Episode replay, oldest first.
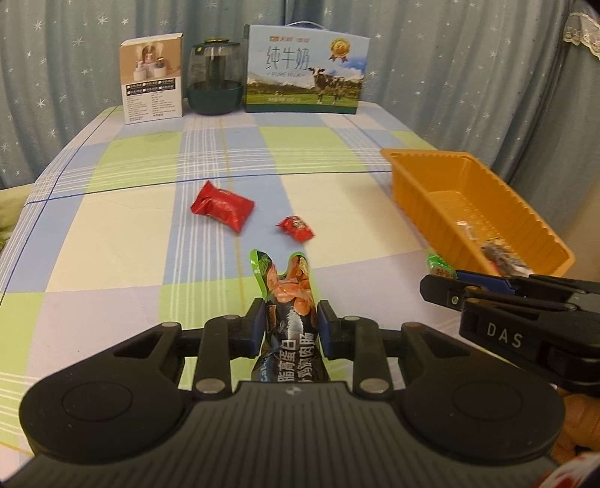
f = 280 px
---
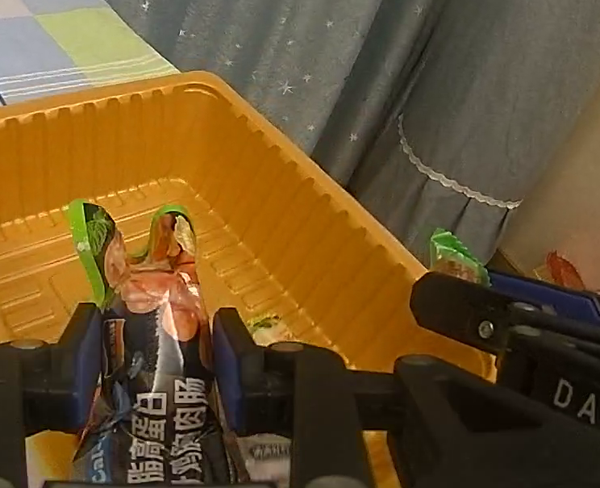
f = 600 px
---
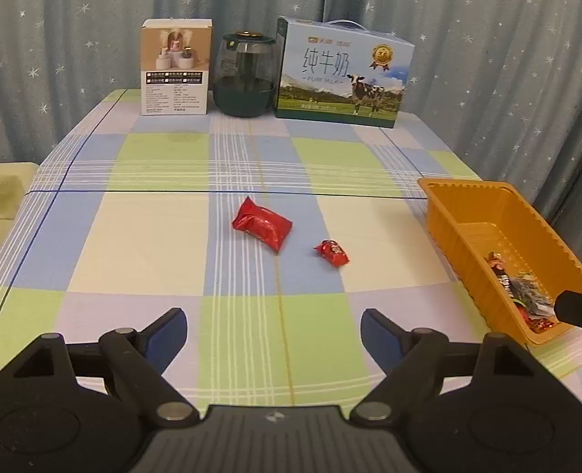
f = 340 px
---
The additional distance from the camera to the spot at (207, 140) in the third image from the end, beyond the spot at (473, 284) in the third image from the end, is 31.1 centimeters.
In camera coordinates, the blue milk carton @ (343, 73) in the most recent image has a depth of 62.2 centimeters.
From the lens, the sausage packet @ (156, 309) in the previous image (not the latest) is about 13.9 centimeters away.
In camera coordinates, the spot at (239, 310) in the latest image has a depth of 31.9 centimeters.
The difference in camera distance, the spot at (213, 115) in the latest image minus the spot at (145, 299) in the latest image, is 32.6 centimeters.
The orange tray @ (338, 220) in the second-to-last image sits 33.9 centimeters from the camera.
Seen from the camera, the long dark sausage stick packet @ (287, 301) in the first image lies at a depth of 14.2 centimeters.
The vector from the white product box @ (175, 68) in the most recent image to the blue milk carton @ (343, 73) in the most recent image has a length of 32.8 centimeters.
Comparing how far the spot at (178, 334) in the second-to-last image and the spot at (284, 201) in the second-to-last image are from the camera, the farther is the spot at (284, 201) in the second-to-last image.
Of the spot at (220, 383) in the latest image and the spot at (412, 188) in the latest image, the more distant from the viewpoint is the spot at (412, 188) in the latest image.
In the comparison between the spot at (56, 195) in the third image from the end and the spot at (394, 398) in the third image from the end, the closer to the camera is the spot at (394, 398) in the third image from the end.
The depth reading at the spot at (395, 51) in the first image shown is 70.7 centimeters.
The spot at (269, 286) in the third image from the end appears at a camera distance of 15.5 centimeters.
